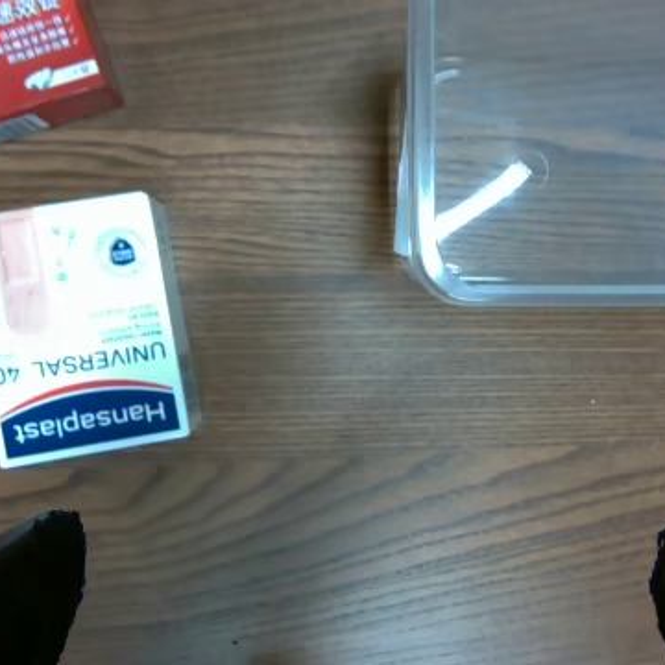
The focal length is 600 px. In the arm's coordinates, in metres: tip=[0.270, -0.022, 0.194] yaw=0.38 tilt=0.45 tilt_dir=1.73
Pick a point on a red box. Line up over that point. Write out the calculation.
Red box: at (13, 63)
Spot straight below the gripper: (321, 393)
Offset right in the image ~ -0.131 m
Offset up in the image ~ 0.143 m
Image right, in the arm's axes = (cos(yaw), sin(yaw)) = (cos(0.38), sin(0.38)) = (0.929, 0.371)
Image up, in the arm's axes = (-sin(yaw), cos(yaw)) = (-0.371, 0.929)
Move = offset right * image right + offset up * image up = -0.131 * (0.929, 0.371) + 0.143 * (-0.371, 0.929) = (-0.175, 0.084) m
New position = tip + move = (0.270, -0.022) + (-0.175, 0.084) = (0.095, 0.062) m
Distance to move = sqrt((-0.175)**2 + 0.084**2) = 0.194 m
Lined up before the move (within 0.02 m)? 0.194 >= 0.02, so no
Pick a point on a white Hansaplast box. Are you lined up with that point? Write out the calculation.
White Hansaplast box: at (65, 261)
Spot straight below the gripper: (321, 393)
Offset right in the image ~ -0.109 m
Offset up in the image ~ 0.060 m
Image right, in the arm's axes = (cos(yaw), sin(yaw)) = (cos(0.38), sin(0.38)) = (0.929, 0.371)
Image up, in the arm's axes = (-sin(yaw), cos(yaw)) = (-0.371, 0.929)
Move = offset right * image right + offset up * image up = -0.109 * (0.929, 0.371) + 0.060 * (-0.371, 0.929) = (-0.124, 0.015) m
New position = tip + move = (0.270, -0.022) + (-0.124, 0.015) = (0.146, -0.007) m
Distance to move = sqrt((-0.124)**2 + 0.015**2) = 0.125 m
Lined up (within 0.02 m)? 0.125 >= 0.02, so no
